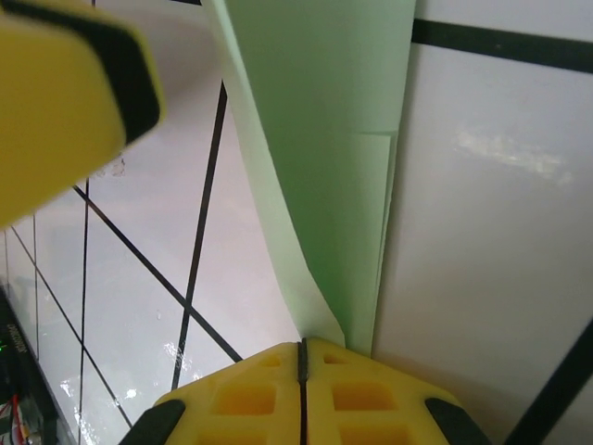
The distance between the lens and pixel 17,327 is 37.2 centimetres.
The distance between the lens and pixel 514,270 is 6.2 centimetres.
The distance between the lens and pixel 550,213 is 5.7 centimetres.
